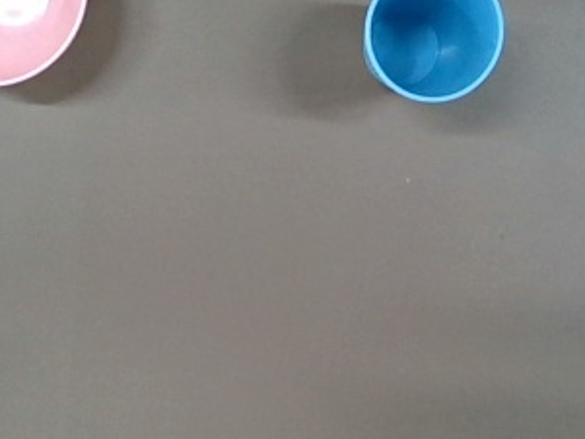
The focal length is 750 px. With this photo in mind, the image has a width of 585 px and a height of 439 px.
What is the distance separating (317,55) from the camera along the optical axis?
55.3cm

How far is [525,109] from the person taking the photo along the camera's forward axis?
1.854ft

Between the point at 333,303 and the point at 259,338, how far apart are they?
0.063 meters

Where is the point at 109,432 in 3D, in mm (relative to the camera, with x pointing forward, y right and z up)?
(583, -144, -167)

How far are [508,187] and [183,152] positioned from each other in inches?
9.63

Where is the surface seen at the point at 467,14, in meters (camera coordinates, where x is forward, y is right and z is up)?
(0.488, 0.112, 0.132)

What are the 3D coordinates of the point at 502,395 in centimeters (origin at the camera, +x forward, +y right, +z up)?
(59.3, 16.4, -13.8)

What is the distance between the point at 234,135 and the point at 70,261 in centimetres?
15.6

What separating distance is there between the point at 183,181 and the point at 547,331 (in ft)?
0.992

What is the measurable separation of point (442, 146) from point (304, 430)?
0.799ft

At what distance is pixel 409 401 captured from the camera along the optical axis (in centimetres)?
59.0

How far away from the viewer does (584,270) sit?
58.3 centimetres

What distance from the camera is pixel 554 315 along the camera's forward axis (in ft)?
1.923

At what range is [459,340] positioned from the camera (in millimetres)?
585

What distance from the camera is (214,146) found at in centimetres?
55.8

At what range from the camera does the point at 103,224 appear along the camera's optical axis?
56.1 centimetres

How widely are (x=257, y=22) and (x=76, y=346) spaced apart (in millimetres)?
280

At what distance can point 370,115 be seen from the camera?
0.560m
